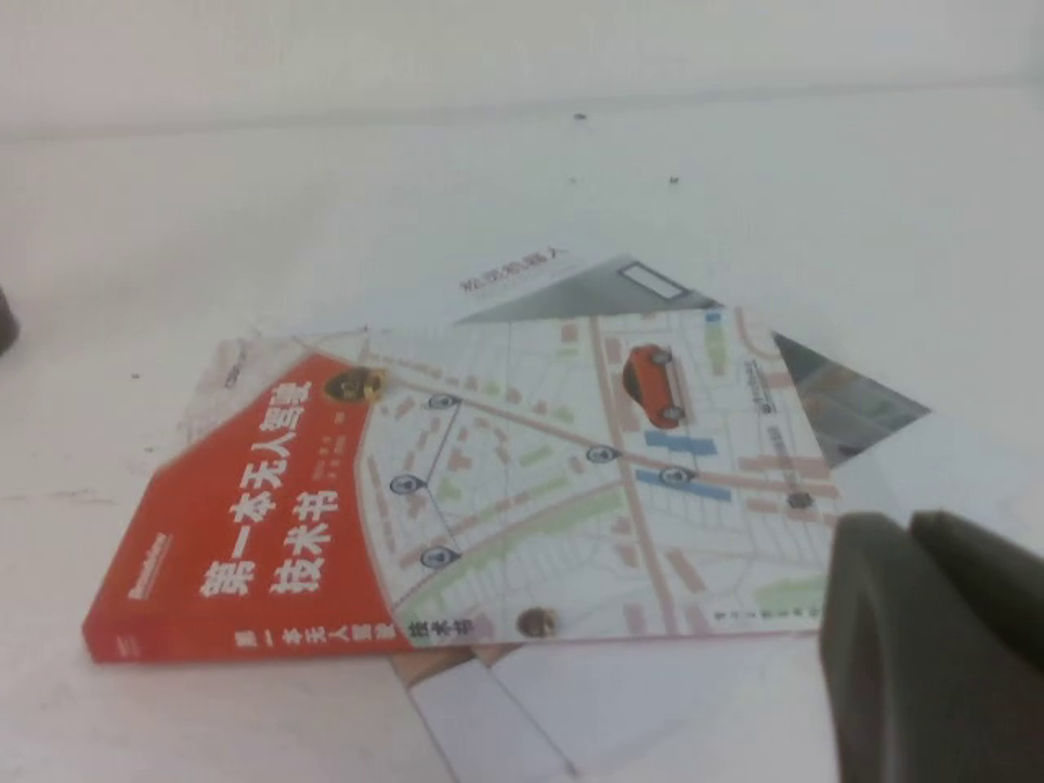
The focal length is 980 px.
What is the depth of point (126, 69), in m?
0.769
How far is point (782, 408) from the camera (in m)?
0.377
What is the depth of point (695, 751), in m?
0.280
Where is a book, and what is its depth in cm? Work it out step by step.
Location: (614, 477)
Opposite edges: (142, 501), (828, 466)
Size in the image = sqrt((828 - 142)**2 + (501 - 466)**2) = 687 px
True size ~ 24.5 cm
Depth = focal length * true size / size in the image = 980 * 24.5 / 687 = 34.9 cm
